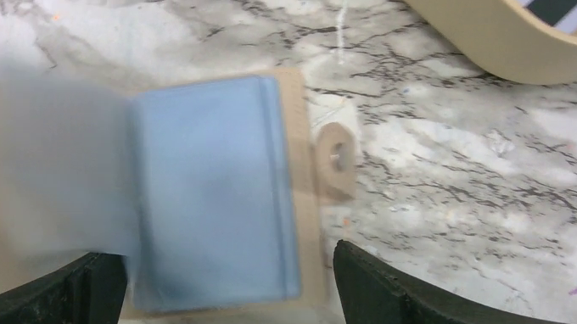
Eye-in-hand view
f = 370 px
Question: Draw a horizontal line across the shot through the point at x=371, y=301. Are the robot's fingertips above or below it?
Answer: above

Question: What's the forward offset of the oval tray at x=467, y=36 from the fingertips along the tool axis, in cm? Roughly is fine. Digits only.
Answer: 5

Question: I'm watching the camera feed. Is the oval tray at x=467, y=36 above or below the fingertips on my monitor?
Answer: above

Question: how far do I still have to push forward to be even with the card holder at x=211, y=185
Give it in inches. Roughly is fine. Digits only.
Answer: 1

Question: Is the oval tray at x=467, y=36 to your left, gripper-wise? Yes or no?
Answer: no

